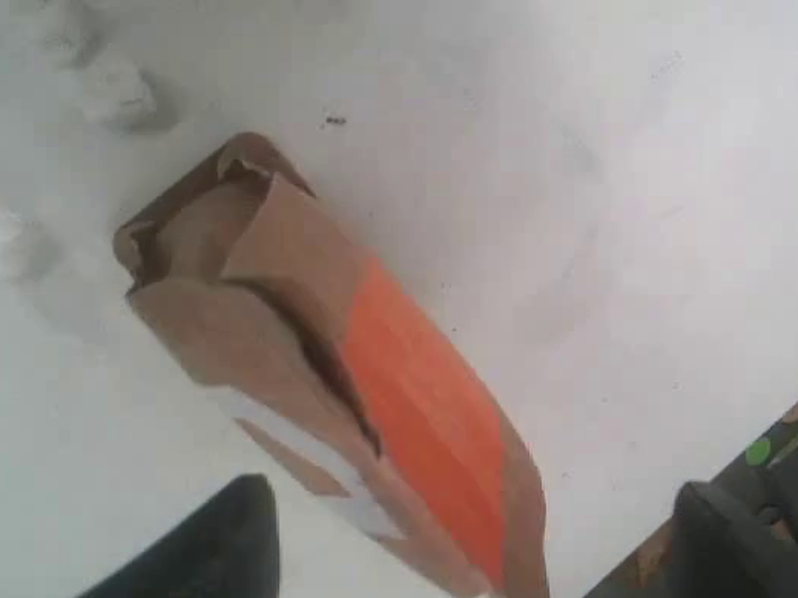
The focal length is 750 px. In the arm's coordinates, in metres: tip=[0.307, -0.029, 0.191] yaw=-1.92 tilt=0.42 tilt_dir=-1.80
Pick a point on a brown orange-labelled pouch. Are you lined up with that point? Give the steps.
Brown orange-labelled pouch: pixel (384, 399)
Going straight down, the gripper lands at: (415, 466)
Offset right in the picture ~ -0.002 m
Offset up in the picture ~ 0.010 m
Picture right, in the arm's axes = (cos(yaw), sin(yaw)) = (cos(-1.92), sin(-1.92)) = (-0.342, -0.940)
Picture up, in the arm's axes = (-sin(yaw), cos(yaw)) = (0.940, -0.342)
Move = offset right * picture right + offset up * picture up = -0.002 * (-0.342, -0.940) + 0.010 * (0.940, -0.342) = (0.010, -0.002) m
Goal = tip + move = (0.307, -0.029) + (0.010, -0.002) = (0.317, -0.031) m
Distance to move = sqrt(0.010**2 + (-0.002)**2) = 0.010 m
Lined up (within 0.02 m)? 0.010 < 0.02, so yes
